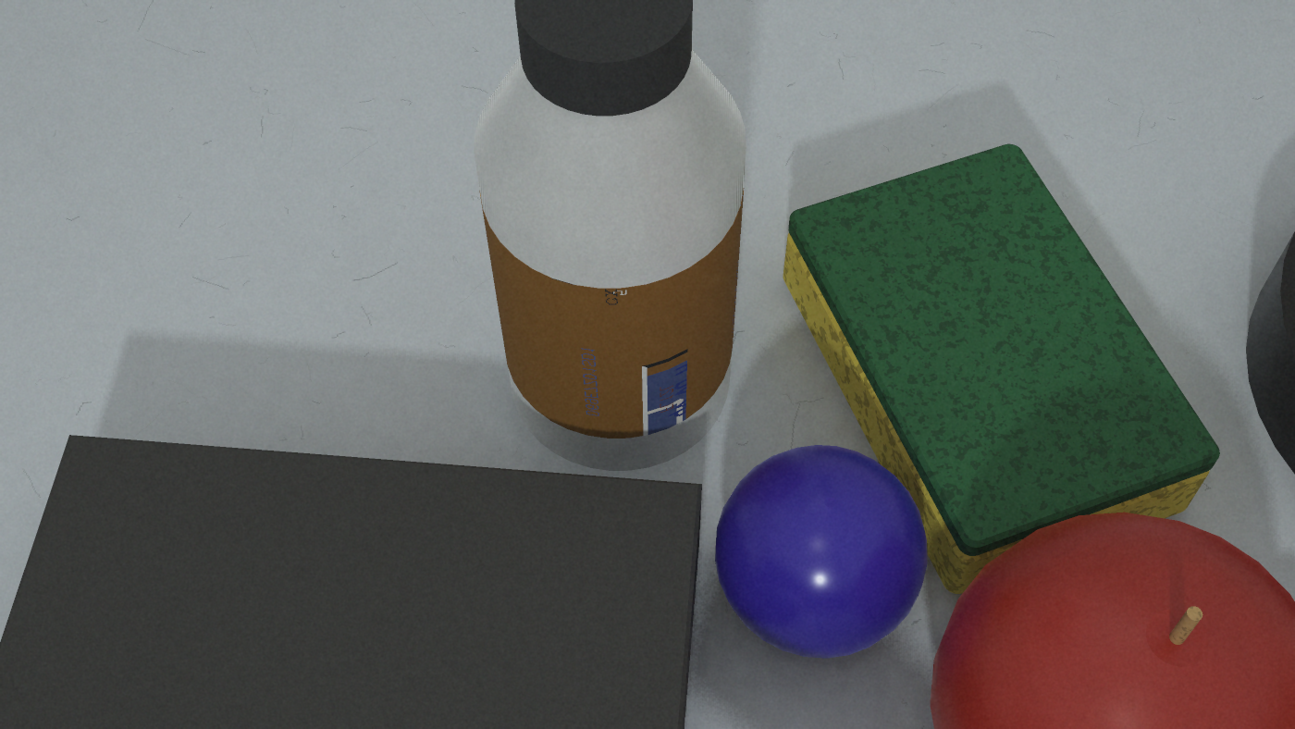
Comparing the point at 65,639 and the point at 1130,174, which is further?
the point at 1130,174

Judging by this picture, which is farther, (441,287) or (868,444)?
(441,287)

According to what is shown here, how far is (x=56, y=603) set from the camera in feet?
0.982

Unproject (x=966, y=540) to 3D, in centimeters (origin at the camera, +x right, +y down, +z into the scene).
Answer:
(6.4, 3.5, 31.0)

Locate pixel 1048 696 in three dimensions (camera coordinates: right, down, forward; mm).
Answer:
(67, 55, 257)

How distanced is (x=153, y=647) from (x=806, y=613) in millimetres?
125

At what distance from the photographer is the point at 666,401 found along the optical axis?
0.326 m

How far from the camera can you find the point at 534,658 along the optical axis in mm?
293

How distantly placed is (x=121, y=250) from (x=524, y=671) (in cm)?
16.4

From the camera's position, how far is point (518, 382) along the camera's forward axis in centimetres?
33.8

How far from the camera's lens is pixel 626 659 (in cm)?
29.2

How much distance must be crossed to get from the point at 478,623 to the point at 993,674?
0.319ft

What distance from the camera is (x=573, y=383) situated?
12.54 inches

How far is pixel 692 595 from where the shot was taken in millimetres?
300

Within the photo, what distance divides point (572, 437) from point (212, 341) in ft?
0.308

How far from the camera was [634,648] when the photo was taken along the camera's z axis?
294 mm

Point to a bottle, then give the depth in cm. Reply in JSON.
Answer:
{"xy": [613, 228], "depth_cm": 27.5}

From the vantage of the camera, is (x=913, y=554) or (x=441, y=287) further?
(x=441, y=287)
